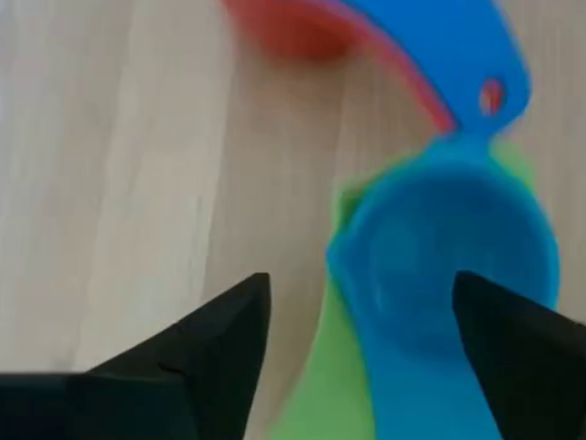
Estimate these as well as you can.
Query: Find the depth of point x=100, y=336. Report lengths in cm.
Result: 16.4
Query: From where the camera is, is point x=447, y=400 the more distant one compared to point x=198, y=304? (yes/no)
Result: No
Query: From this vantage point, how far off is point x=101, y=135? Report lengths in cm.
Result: 17.5
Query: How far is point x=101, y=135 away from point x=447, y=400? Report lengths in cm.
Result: 16.4
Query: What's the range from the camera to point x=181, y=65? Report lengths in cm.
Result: 17.7
